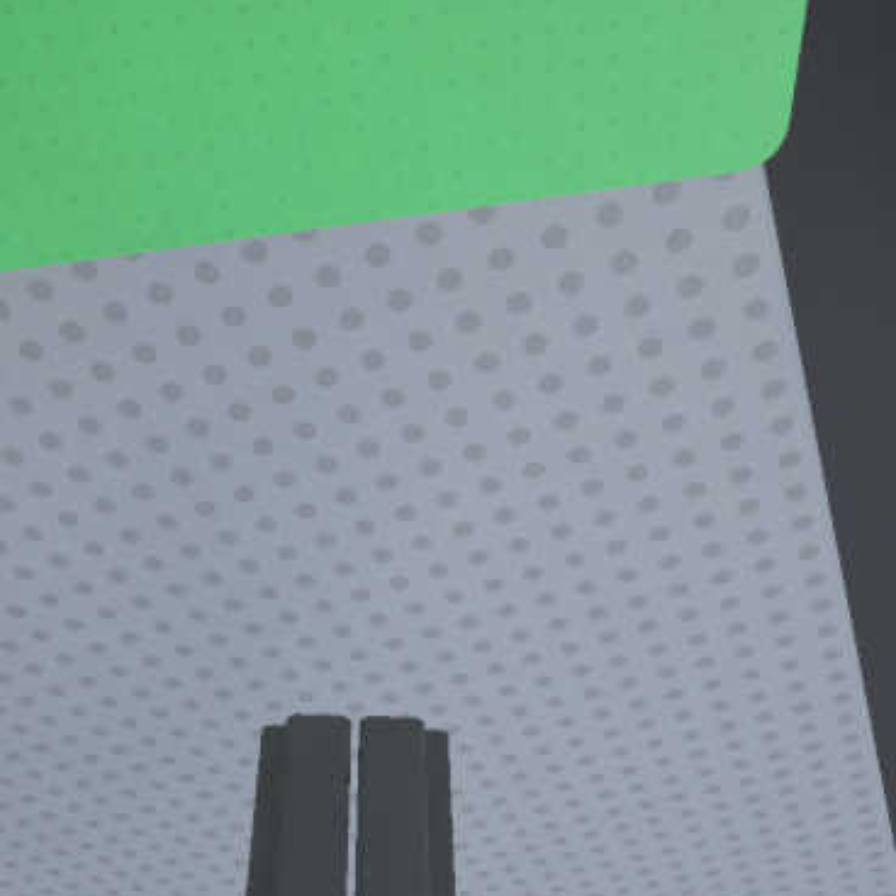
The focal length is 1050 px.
- jaw tip to pixel x=178, y=57 distance: 0.217 m
- fingers to pixel x=354, y=607 forward along the gripper's axis: 0.203 m
- side offset from the gripper to pixel x=354, y=607: left by 0.004 m
